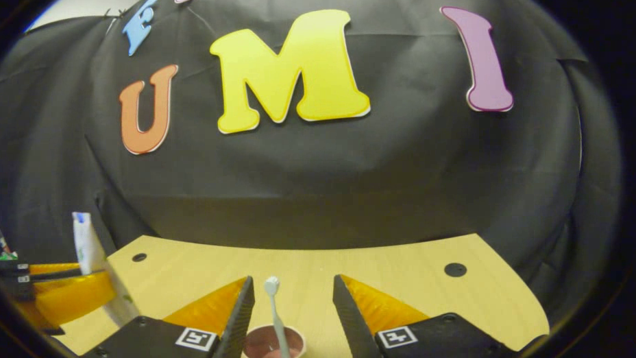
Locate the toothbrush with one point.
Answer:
(280, 337)

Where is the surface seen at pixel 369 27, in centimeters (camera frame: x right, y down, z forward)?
(11.8, -35.3, 34.0)

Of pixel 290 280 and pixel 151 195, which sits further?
pixel 151 195

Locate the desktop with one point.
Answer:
[402, 273]

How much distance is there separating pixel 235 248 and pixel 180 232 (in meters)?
0.195

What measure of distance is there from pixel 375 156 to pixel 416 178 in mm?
102

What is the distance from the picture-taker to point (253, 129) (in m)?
0.437

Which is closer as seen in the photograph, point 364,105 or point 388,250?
point 364,105

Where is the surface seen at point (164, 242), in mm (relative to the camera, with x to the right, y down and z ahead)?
(-481, 230, 546)

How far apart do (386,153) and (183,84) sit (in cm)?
52.6

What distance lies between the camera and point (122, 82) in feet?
1.520

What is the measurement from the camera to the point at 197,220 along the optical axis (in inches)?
20.56

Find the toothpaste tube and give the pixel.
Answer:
[87, 246]

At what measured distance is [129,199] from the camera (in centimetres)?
53.8

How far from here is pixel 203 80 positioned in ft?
1.418

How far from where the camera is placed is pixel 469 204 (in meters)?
0.422

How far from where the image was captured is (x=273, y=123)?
1.404ft

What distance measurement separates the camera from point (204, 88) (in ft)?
1.430

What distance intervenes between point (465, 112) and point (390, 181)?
0.752 feet

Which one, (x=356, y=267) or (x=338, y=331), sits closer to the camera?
(x=338, y=331)
